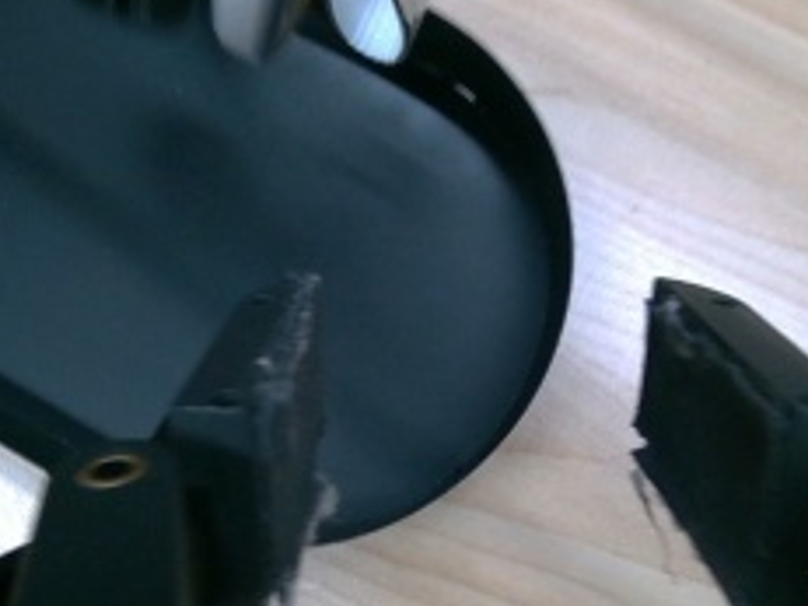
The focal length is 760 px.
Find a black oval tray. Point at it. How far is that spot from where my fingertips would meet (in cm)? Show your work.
Where the fingertips would meet: at (482, 355), depth ≈ 11.2 cm
Black oval tray: at (5, 180), depth ≈ 22.7 cm
Forward = object depth - fingertip depth = 22.7 - 11.2 = 11.5 cm
Right of the fingertips ≈ -13.4 cm
Down from the fingertips ≈ -4.6 cm
Total distance = √(forward² + right² + down²) = √(11.5² + (-13.4)² + (-4.6)²) = 18.2 cm
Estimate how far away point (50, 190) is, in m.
0.226
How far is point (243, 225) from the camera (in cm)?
22.4
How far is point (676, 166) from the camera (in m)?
0.234
